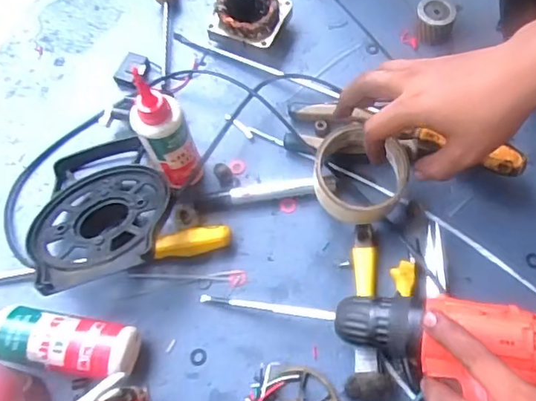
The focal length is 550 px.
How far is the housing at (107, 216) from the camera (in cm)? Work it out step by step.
Endpoints: (25, 240), (172, 192)
Real size ≈ 13.8 cm
Apparent size = √((172 − 25)² + (240 − 192)²) = 155 px
Depth = focal length × real size / apparent size = 550 × 13.8 / 155 = 49.0 cm
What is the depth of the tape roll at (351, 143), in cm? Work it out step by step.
Endpoints: (359, 121), (359, 225)
Real size ≈ 9.9 cm
Apparent size = 225 − 121 = 104 px
Depth = focal length × real size / apparent size = 550 × 9.9 / 104 = 52.4 cm
